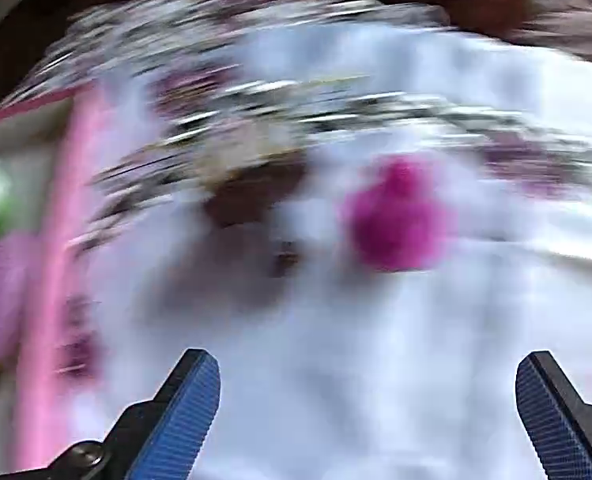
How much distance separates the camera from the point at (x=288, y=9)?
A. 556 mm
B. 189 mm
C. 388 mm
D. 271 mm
C.
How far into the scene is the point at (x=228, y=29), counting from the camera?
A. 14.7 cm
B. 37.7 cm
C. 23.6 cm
B.
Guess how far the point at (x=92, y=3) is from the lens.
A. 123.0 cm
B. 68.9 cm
B.
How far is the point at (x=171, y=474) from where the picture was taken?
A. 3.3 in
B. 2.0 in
A.
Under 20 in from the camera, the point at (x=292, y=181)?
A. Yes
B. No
A.
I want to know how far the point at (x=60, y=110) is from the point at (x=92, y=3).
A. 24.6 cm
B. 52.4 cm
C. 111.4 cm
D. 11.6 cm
B.
